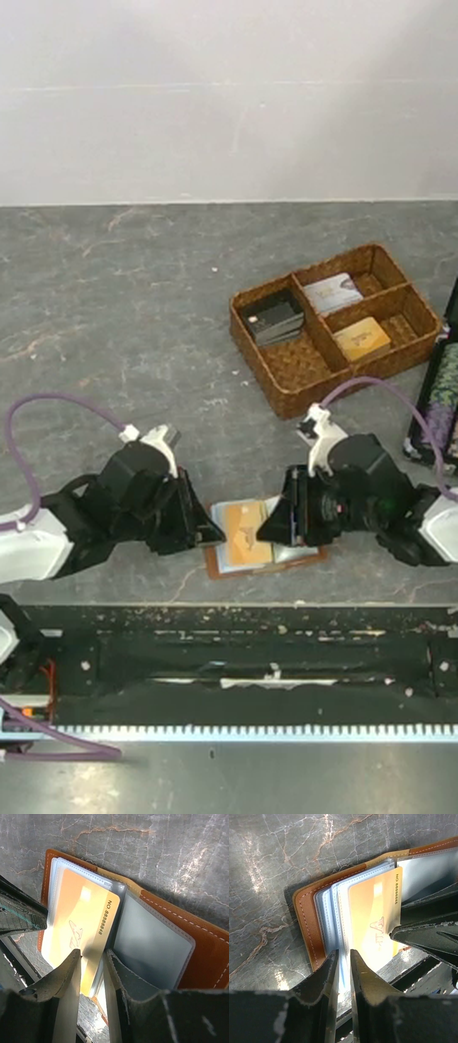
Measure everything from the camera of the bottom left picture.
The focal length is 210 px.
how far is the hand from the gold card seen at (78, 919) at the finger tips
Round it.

3 centimeters.

